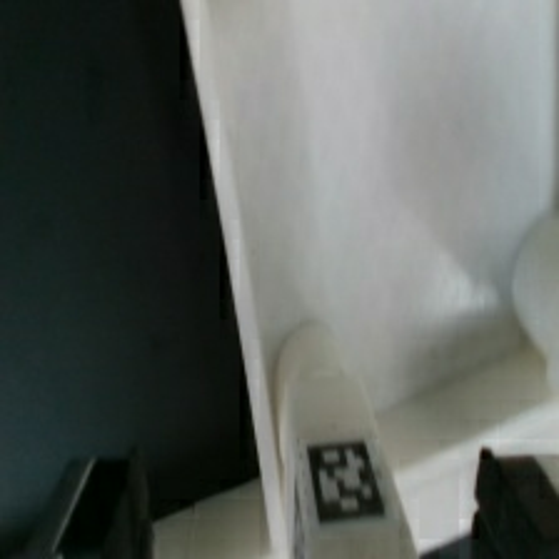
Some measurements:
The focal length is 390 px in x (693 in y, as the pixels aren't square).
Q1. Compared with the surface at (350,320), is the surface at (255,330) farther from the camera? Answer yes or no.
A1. No.

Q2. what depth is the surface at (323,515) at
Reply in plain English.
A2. I'd say 0.117 m.

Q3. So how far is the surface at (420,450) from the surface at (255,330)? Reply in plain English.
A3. Roughly 0.083 m.

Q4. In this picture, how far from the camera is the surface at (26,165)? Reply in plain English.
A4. The depth is 0.154 m.

